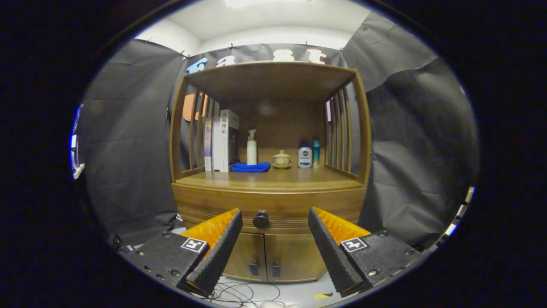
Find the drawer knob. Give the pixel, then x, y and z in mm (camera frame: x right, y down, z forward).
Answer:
(260, 219), at (-36, 159, 268)

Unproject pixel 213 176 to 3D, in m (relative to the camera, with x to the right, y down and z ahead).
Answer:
(-0.213, 0.079, 0.424)

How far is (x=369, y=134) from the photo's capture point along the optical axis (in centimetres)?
28.5

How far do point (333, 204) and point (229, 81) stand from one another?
0.55 metres

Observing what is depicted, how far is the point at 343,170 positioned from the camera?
1.477 feet

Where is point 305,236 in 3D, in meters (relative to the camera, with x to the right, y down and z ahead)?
(0.077, 0.252, 0.307)

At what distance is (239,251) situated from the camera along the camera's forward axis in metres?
0.31

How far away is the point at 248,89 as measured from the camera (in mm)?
485

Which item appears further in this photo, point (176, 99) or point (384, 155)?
point (384, 155)

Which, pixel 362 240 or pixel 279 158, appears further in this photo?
pixel 279 158

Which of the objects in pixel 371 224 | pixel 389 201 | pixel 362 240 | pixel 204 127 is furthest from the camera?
pixel 371 224

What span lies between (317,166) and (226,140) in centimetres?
42.7

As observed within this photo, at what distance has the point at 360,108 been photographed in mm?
307

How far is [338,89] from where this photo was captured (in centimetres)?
43.6

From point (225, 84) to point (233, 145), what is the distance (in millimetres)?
295

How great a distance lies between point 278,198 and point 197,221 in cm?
26.4

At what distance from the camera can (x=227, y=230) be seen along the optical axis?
9.5cm

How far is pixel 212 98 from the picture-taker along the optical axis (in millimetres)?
523
